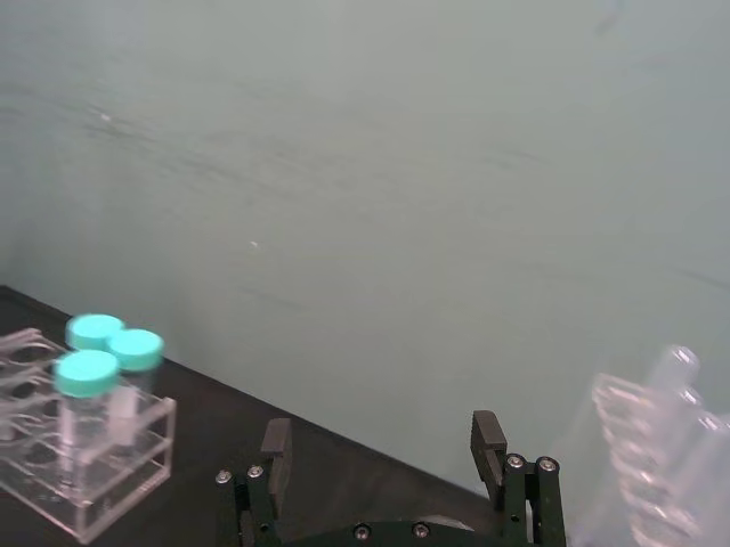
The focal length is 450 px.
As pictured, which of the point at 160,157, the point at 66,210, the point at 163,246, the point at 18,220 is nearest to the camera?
the point at 160,157

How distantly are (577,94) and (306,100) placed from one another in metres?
0.28

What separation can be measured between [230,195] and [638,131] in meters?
0.45

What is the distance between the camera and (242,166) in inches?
21.93

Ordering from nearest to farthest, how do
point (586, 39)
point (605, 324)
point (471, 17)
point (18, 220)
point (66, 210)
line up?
1. point (586, 39)
2. point (471, 17)
3. point (605, 324)
4. point (66, 210)
5. point (18, 220)

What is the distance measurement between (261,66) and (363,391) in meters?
0.42

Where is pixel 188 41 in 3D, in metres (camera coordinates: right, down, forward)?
(-0.209, -0.279, 0.533)

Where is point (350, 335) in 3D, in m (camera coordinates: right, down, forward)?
(-0.016, 0.078, 0.573)

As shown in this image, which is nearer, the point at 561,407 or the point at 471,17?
the point at 471,17

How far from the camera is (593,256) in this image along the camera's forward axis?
0.43 m

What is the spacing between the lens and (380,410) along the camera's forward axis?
59.1cm

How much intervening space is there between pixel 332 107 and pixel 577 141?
251 millimetres

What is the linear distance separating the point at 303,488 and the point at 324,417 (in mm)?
215

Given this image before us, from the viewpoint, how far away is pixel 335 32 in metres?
0.46

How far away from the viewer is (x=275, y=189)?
54.8 centimetres

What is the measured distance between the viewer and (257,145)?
54.0 cm

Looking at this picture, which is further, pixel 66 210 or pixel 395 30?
pixel 66 210

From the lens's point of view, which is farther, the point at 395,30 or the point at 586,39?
the point at 395,30

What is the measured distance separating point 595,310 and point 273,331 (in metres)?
0.40

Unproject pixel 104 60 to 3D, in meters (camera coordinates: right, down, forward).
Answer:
(-0.345, -0.285, 0.593)

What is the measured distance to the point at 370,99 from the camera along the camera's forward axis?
471mm

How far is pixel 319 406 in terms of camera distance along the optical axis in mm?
627

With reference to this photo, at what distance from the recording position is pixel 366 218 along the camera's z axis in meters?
0.51
